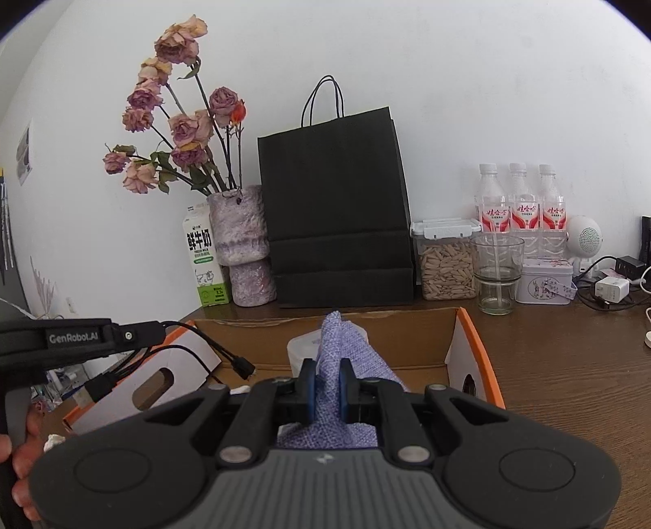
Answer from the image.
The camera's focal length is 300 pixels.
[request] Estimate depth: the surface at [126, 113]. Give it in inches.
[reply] In this image, the depth of the surface at [126, 113] is roughly 17.0 inches.
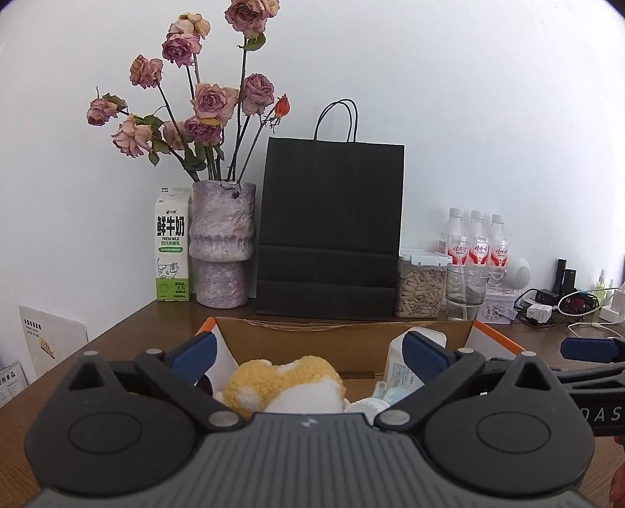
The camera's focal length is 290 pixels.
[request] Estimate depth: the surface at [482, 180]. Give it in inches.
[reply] In this image, the depth of the surface at [482, 180] is roughly 23.3 inches.
